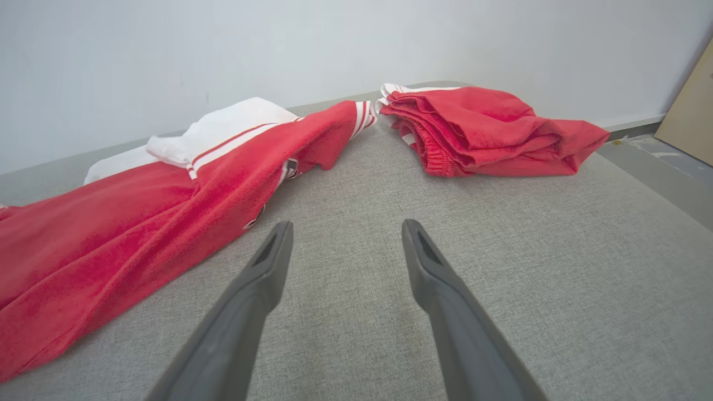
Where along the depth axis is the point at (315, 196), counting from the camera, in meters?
0.232 meters
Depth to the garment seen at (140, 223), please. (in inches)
7.3 inches
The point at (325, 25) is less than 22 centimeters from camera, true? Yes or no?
no
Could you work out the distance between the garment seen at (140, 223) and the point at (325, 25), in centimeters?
47.8 centimeters
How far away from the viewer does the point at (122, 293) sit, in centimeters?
16.8 centimeters
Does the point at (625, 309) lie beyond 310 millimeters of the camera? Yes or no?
no
